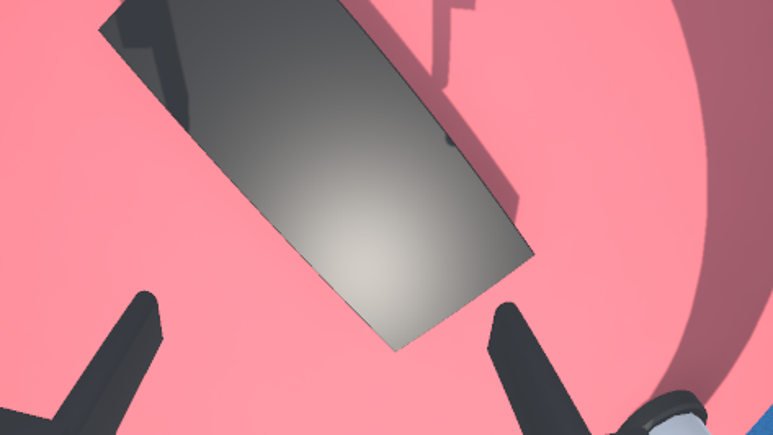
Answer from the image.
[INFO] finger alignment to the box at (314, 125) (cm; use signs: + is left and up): [1, 5]
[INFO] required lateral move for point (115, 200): left
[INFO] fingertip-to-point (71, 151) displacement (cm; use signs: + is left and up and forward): [15, 3, 12]
